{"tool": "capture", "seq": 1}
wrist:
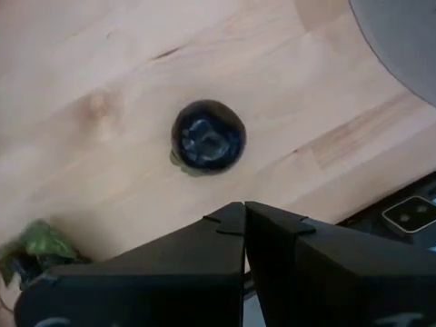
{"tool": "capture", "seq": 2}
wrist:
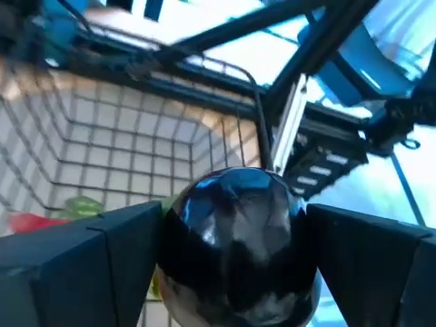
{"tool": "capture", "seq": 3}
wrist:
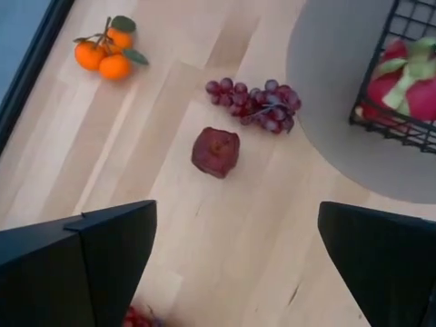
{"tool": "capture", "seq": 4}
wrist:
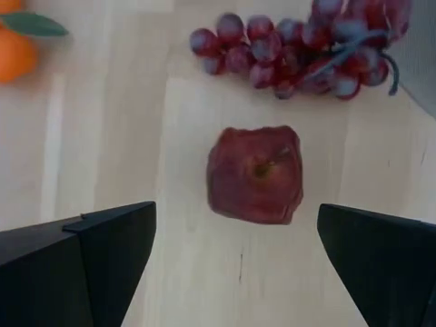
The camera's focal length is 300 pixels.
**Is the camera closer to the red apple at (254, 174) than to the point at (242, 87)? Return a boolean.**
true

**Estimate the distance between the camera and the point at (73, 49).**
0.230 metres

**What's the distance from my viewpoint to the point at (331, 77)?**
0.174 metres

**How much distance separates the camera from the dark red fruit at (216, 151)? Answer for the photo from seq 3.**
0.349 metres

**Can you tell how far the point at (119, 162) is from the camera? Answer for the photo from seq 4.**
0.228 metres

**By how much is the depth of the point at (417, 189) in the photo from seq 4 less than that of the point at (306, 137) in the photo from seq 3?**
0.200 metres

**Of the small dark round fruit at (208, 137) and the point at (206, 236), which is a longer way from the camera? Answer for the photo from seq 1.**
the small dark round fruit at (208, 137)

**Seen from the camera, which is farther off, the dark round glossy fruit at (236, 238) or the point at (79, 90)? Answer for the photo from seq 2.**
the point at (79, 90)

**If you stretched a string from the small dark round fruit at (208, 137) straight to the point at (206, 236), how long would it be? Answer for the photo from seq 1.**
0.165 metres

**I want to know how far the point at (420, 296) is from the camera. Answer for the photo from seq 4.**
0.067 metres

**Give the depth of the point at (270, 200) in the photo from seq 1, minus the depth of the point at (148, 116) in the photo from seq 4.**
0.077 metres

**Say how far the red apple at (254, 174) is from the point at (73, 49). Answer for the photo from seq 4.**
0.181 metres

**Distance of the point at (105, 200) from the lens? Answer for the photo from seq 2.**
0.326 metres

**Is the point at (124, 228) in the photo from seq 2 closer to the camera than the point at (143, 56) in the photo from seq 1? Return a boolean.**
true

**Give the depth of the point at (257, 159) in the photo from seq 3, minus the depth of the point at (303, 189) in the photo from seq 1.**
0.108 metres

